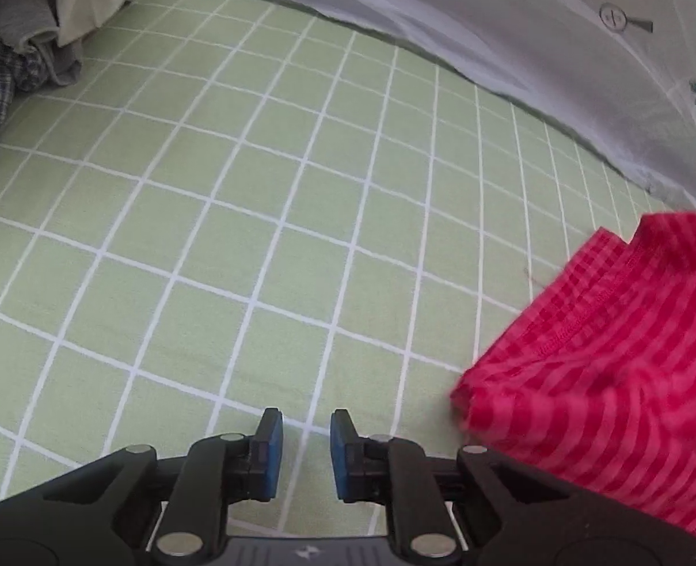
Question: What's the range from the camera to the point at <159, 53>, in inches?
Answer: 10.0 in

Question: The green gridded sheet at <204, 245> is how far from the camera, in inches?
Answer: 7.7 in

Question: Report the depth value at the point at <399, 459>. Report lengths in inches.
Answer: 3.6 in

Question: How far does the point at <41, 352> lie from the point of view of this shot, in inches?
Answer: 5.9 in

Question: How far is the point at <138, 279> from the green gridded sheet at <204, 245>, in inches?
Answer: 1.4 in

